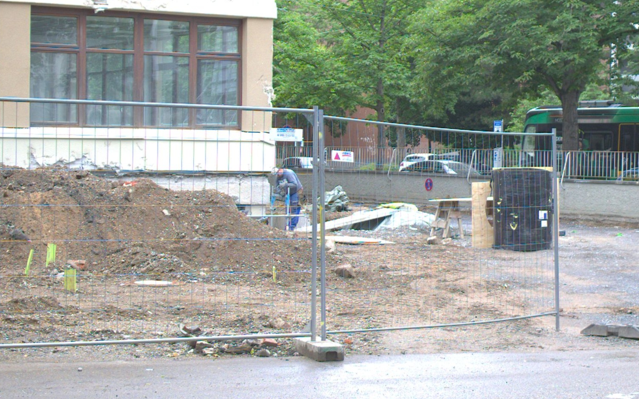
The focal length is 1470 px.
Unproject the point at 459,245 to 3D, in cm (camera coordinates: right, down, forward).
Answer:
(253, 83, 2657)

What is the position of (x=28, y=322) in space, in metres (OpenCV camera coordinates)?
(-2.62, 1.10, 13.31)

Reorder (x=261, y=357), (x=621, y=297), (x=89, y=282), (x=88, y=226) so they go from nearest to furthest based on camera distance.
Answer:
1. (x=261, y=357)
2. (x=89, y=282)
3. (x=621, y=297)
4. (x=88, y=226)

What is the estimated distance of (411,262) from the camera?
896 inches

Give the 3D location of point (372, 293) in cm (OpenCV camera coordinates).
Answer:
(63, 112, 1750)

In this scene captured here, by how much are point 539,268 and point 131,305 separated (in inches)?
339

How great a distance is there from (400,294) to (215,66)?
54.9ft

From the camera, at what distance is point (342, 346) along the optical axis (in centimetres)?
1174

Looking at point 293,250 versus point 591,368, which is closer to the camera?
point 591,368

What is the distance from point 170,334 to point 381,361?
7.28 ft

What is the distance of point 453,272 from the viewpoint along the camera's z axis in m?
21.2

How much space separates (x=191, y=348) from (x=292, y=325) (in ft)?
6.47

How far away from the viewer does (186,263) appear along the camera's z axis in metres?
18.6

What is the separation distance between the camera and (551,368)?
1163 centimetres

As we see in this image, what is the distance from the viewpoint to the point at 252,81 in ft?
111

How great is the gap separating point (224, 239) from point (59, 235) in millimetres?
2414

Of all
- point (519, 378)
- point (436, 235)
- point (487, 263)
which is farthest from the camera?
point (436, 235)

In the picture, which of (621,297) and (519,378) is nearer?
(519,378)

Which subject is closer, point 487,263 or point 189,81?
point 487,263

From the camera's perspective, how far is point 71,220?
20.2 metres

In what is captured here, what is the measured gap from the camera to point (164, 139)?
32.3 m

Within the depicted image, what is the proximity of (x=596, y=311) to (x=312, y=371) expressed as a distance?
6.20 meters

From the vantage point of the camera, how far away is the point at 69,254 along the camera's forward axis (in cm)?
1938
